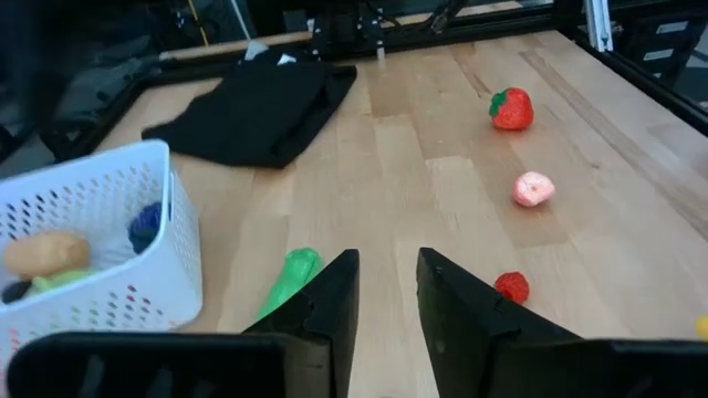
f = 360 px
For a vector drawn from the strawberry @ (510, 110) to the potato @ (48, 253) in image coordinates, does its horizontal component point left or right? left
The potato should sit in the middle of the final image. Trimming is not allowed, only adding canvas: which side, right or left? left
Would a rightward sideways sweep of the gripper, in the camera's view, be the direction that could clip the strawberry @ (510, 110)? yes
